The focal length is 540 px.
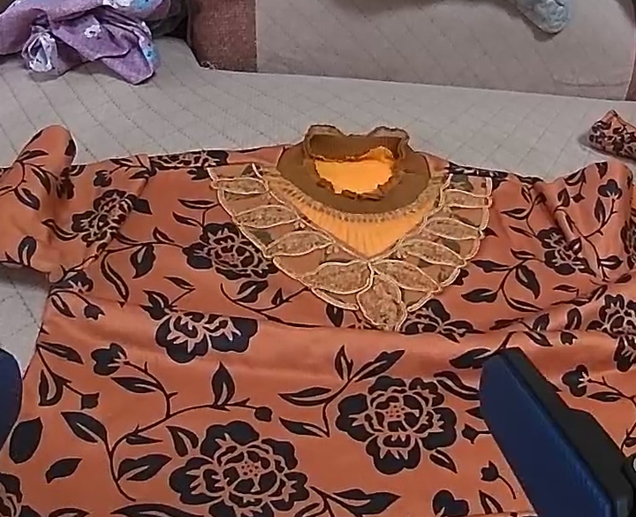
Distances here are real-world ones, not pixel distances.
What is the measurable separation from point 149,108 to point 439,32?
419mm

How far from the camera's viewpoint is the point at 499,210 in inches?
19.94

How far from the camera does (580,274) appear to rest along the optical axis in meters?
0.45

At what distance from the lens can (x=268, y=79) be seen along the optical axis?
68.8 cm

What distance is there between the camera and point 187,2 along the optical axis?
0.72 metres

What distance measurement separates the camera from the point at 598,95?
787 mm

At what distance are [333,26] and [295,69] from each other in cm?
8.3

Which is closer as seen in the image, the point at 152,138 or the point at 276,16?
the point at 152,138

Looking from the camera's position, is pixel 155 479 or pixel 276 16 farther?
pixel 276 16

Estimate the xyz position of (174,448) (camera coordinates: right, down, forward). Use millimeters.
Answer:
(-81, 113, 298)

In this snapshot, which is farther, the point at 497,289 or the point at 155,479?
the point at 497,289

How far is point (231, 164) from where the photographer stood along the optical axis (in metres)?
0.52

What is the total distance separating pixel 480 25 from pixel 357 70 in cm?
19.6

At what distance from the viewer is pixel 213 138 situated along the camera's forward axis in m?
0.57

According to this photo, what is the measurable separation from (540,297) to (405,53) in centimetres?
44.7

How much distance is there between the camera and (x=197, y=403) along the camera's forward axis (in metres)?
0.33

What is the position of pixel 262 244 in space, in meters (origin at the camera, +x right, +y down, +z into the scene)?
(-0.045, -0.011, 0.444)

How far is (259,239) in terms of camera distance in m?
0.45

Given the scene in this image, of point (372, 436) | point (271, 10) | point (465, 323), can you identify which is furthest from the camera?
point (271, 10)

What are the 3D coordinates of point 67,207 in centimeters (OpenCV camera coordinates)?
(-21.7, -4.2, 43.7)

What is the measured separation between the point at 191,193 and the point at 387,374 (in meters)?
0.25

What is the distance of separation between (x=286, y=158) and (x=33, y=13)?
1.287ft

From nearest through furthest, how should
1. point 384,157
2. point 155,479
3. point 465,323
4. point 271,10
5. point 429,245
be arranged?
point 155,479
point 465,323
point 429,245
point 384,157
point 271,10
